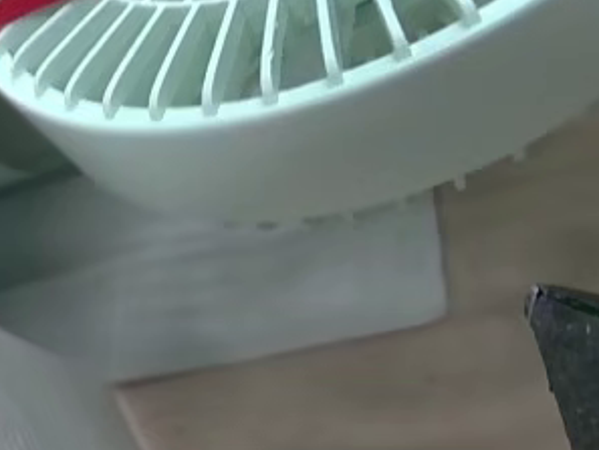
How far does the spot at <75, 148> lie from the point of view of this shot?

0.13 meters

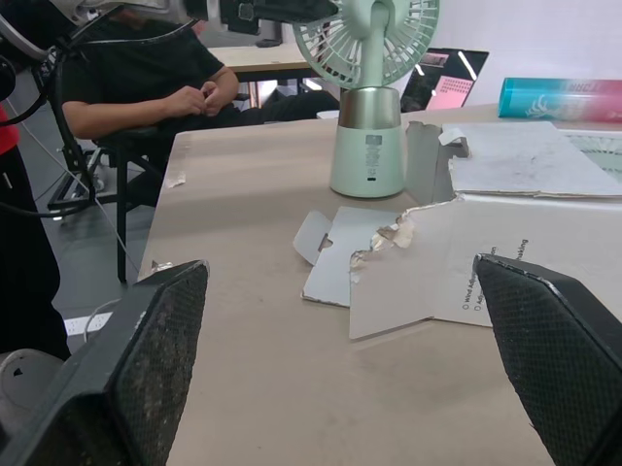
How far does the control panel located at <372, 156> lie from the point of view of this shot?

0.37 meters

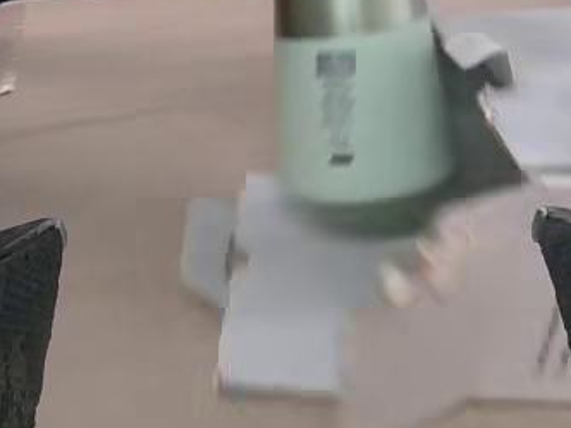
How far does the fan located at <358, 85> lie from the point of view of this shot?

0.26 meters

